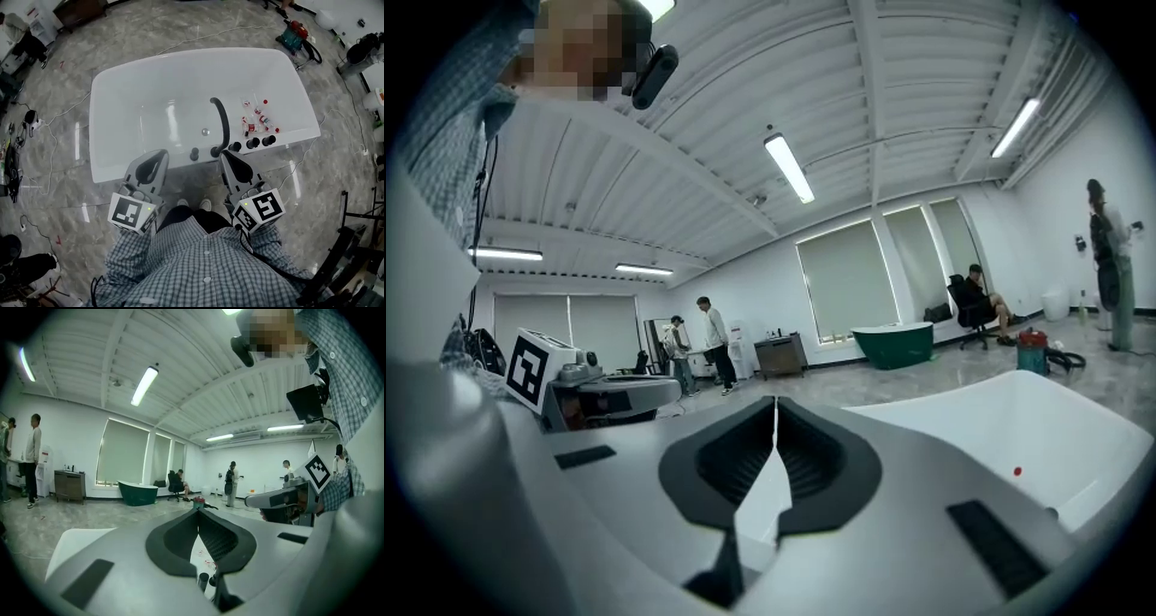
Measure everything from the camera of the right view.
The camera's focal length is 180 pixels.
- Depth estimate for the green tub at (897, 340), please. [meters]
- 2.181 meters from the camera.
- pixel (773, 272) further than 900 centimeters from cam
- No.
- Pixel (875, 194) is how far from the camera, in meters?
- Pixel (875, 194) sits about 2.381 meters away.
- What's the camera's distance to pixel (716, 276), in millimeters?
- The camera is 4125 millimeters from pixel (716, 276).
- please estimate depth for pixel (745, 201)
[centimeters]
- About 236.9 centimeters.
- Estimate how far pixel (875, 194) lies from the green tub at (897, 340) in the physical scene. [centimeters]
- The distance is about 227.8 centimeters.
